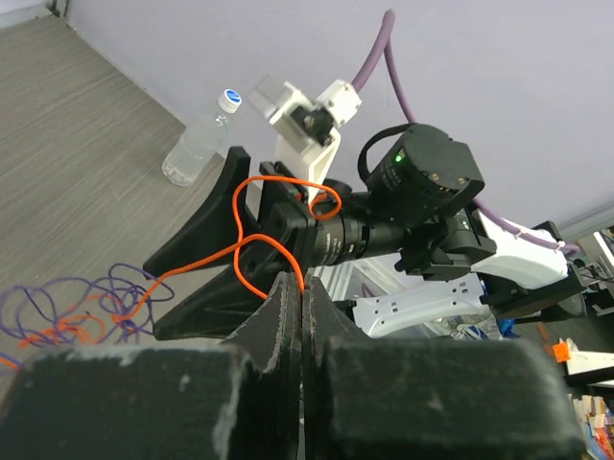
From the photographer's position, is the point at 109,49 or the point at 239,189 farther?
the point at 109,49

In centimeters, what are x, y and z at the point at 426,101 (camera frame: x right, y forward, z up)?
(20.9, 66.1, 23.1)

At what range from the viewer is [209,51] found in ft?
2.38

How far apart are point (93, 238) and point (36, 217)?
76 mm

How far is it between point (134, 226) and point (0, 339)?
23.2cm

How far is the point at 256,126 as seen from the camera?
798mm

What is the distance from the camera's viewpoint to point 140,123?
2.347 ft

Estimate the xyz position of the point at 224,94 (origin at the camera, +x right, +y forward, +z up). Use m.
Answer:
(-0.129, 0.578, 0.212)

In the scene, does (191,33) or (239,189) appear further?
(191,33)

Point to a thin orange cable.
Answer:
(255, 237)

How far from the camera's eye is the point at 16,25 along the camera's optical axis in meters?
0.65

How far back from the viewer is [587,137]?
619 mm

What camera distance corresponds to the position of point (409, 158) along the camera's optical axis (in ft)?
0.80

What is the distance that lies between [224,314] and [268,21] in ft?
1.93

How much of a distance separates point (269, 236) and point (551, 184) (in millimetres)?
665

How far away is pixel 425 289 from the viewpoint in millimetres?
565

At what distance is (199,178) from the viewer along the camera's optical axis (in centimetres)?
74.1

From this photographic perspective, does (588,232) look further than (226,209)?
Yes
